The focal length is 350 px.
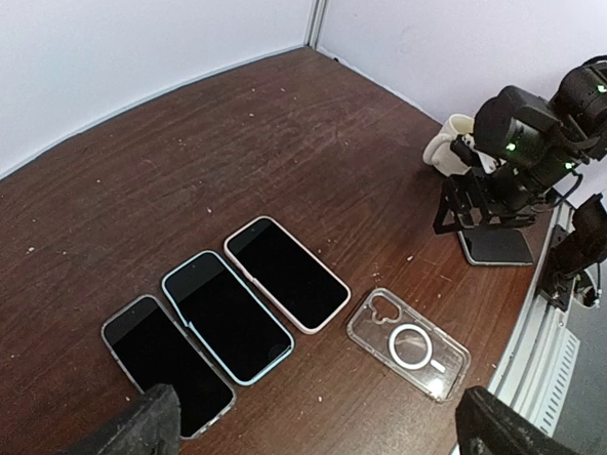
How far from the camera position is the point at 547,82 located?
52.8cm

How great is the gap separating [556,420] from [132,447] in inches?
19.73

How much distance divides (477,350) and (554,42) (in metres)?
0.581

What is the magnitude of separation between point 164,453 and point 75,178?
1.579 feet

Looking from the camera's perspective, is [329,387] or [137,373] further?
[329,387]

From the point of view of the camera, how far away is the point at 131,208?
16.58 inches

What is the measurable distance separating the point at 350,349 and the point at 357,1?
0.771 meters

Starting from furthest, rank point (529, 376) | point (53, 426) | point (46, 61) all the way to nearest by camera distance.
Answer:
point (46, 61), point (529, 376), point (53, 426)

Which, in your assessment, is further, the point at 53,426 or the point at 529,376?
the point at 529,376

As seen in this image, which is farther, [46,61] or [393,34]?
[393,34]

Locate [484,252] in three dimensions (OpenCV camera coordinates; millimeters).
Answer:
(272, 37, 471)

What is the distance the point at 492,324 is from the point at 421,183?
0.254 meters

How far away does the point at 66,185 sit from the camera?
423mm

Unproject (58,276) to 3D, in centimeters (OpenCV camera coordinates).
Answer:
(-29.6, 5.7, 34.4)

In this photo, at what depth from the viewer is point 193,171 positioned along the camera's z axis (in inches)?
18.84

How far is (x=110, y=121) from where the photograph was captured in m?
0.519

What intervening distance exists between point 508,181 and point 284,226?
27.9 centimetres

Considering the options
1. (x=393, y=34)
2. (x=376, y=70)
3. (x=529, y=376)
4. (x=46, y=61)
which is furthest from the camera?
(x=376, y=70)

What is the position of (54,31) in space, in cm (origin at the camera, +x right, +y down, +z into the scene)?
(-37.4, -29.3, 36.7)

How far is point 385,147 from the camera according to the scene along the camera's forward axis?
0.589 metres

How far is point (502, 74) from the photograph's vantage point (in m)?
0.585

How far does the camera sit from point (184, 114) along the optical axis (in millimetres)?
555

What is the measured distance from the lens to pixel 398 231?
475 millimetres
